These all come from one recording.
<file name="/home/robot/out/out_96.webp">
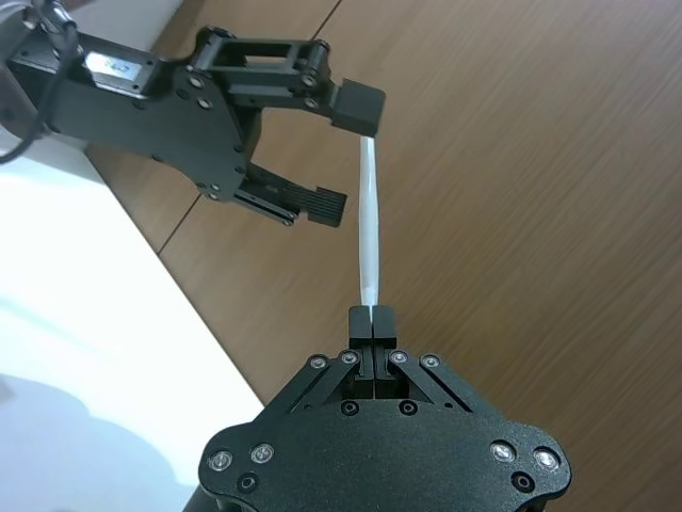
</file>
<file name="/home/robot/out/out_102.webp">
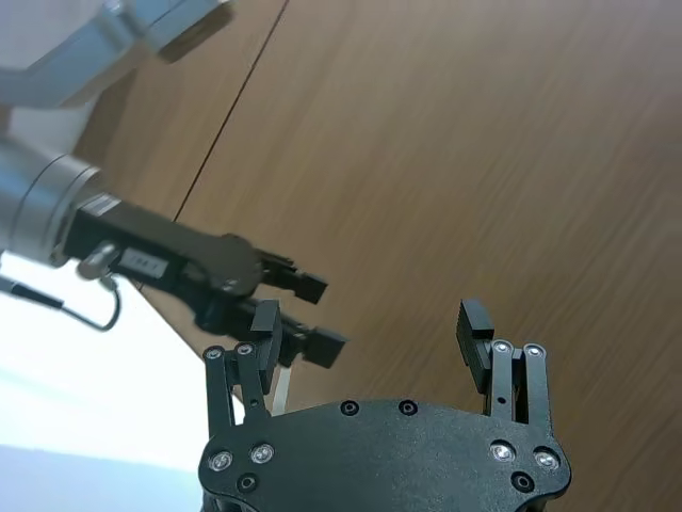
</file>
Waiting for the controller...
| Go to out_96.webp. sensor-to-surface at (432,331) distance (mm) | 579 |
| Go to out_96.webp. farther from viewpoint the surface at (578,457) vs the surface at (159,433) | surface at (578,457) |
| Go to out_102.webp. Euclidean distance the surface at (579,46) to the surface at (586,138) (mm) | 125 |
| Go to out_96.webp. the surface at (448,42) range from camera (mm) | 703 |
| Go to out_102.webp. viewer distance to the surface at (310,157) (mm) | 775 |
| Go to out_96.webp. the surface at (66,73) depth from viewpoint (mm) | 177 |
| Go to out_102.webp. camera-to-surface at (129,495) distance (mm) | 357 |
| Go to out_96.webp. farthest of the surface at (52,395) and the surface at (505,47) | surface at (505,47) |
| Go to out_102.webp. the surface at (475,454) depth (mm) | 103 |
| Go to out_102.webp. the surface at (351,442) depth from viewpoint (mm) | 107 |
